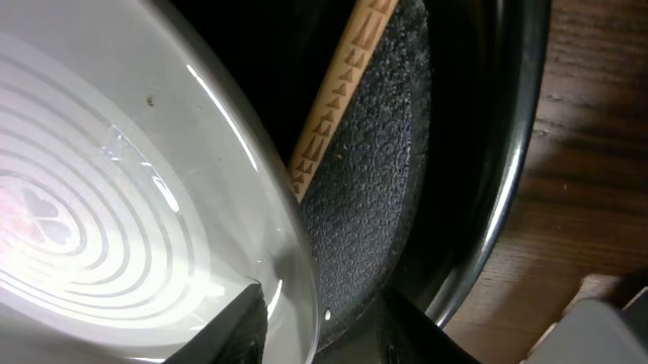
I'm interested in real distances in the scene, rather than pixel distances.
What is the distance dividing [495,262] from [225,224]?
0.09 metres

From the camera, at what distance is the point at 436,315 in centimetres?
10.5

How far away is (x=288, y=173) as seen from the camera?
0.09 meters

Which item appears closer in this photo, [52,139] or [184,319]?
[52,139]

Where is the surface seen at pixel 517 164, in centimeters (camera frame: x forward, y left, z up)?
(7.3, -4.4, 0.4)

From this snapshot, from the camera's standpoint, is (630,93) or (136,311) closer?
(630,93)

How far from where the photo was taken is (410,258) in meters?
0.11

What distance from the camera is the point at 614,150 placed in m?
0.09

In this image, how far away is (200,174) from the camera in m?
0.09

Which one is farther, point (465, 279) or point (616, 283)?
point (616, 283)

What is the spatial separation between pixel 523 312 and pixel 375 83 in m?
0.12

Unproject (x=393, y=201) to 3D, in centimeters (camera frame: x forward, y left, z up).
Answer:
(10.2, -2.2, -0.6)

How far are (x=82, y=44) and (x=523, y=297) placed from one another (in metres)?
0.16

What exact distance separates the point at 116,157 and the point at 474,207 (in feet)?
0.32

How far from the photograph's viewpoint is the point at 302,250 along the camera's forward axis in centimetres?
9.0

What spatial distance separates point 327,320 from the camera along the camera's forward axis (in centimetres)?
13.9

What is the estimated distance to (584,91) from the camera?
80 millimetres

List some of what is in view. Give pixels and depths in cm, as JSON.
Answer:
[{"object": "thin wooden chopstick", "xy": [334, 92], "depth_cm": 7.5}]
